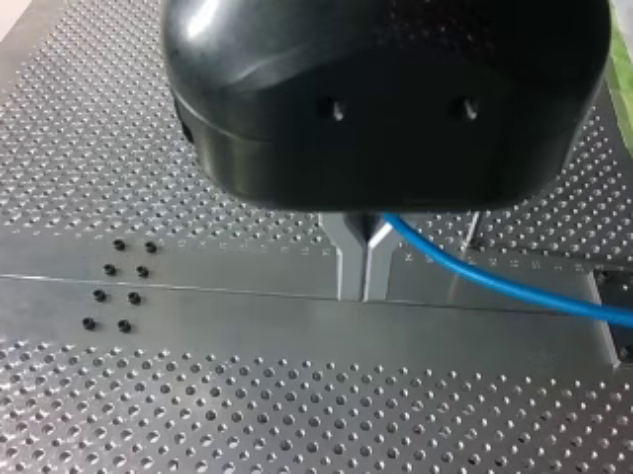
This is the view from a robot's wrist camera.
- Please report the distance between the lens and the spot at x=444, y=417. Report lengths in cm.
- 46.5 centimeters
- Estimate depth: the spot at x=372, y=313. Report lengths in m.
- 0.530 meters
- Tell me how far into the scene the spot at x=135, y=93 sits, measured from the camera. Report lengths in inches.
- 29.2 inches
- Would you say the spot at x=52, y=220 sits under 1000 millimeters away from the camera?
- yep
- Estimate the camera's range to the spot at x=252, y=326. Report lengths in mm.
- 517 millimeters
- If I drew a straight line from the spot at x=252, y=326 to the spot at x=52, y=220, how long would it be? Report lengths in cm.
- 24.0 centimeters
